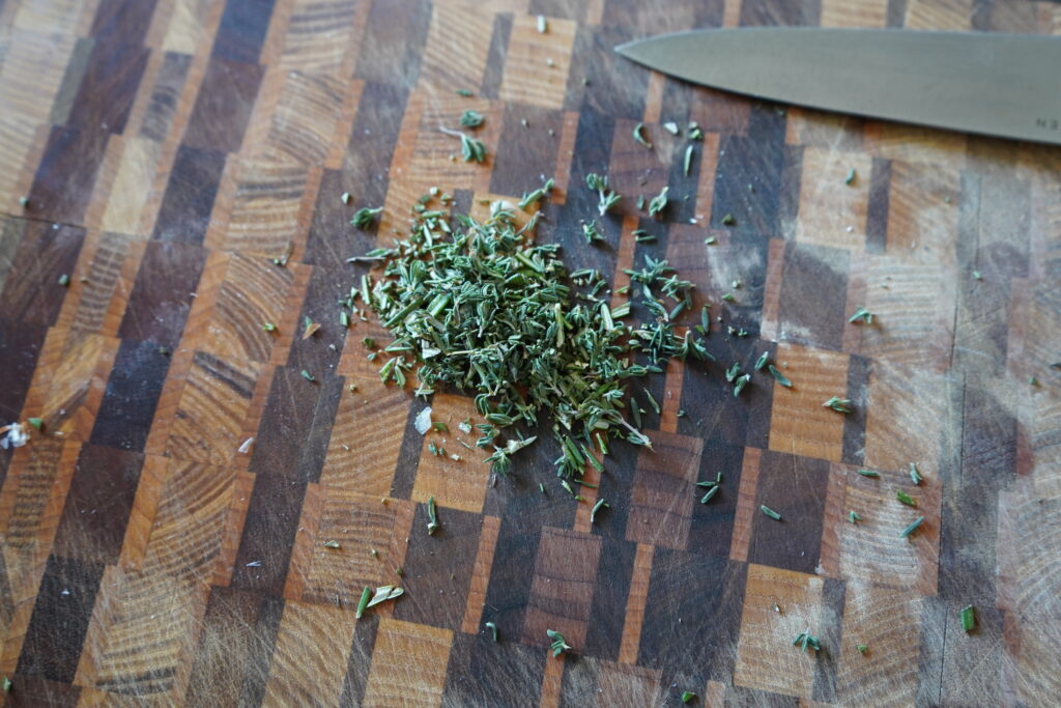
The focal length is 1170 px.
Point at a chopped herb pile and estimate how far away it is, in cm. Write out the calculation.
Location: (523, 331)
Opposite edges: (364, 277), (708, 357)
Apparent size = sqrt((708 - 364)^2 + (357 - 277)^2) = 353 px
Actual size ≈ 11.0 cm
Depth = focal length * actual size / apparent size = 1170 * 11.0 / 353 = 36.5 cm
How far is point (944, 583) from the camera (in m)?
0.358
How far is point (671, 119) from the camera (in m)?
0.387
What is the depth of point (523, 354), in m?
0.360
